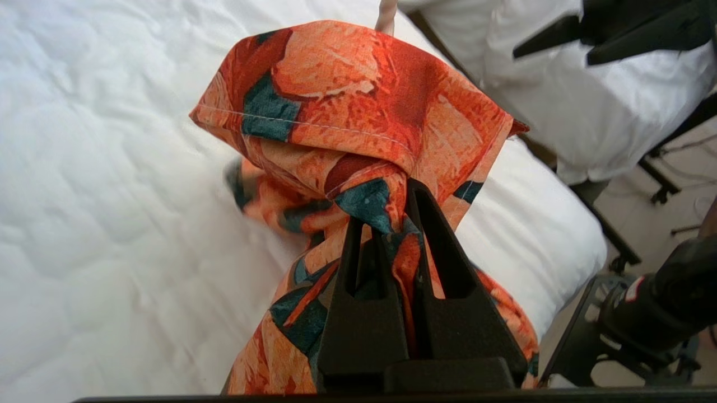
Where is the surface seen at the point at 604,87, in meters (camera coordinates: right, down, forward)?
(0.692, -0.333, 1.019)

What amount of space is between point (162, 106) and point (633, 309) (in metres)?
0.689

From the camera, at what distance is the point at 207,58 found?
52.8cm

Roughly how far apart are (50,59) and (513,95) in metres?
1.213

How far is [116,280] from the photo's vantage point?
36.2cm

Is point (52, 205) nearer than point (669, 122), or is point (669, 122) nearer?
point (52, 205)

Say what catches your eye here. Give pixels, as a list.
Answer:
- collar (392, 218)

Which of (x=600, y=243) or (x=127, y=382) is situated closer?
(x=127, y=382)

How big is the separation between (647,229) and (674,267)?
1.496 metres

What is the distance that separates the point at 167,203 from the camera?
418 millimetres

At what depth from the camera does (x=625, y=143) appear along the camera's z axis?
1056 millimetres

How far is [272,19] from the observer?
590mm

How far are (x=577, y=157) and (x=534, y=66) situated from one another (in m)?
0.337

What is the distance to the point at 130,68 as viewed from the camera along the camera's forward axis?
1.606ft

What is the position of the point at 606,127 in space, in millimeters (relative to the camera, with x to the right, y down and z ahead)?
(734, -230, 1071)

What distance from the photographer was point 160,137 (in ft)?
1.474

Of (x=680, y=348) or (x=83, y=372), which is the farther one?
(x=680, y=348)

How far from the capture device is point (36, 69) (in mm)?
446
